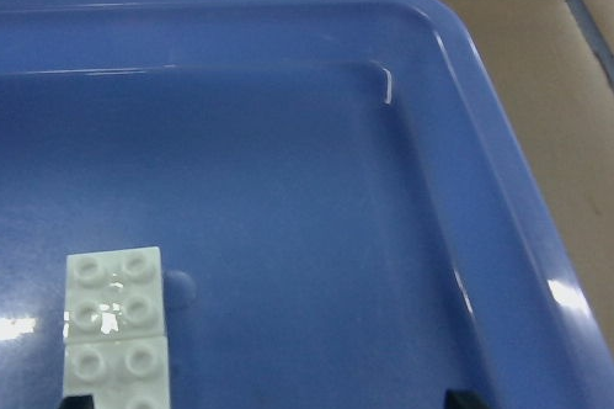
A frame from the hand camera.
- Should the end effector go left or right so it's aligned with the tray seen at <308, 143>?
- Right
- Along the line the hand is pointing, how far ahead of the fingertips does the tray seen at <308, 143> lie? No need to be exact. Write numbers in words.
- Ten centimetres
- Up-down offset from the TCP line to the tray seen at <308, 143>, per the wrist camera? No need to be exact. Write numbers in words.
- Up by seven centimetres
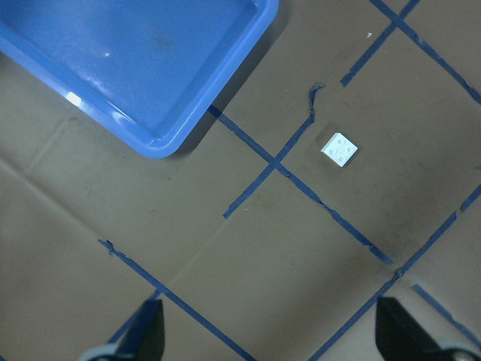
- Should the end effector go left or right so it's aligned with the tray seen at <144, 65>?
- Left
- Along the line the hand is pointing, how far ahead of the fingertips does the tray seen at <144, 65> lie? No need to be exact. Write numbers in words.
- Thirty-one centimetres
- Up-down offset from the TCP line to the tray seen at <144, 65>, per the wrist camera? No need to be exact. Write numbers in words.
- Up by seventeen centimetres
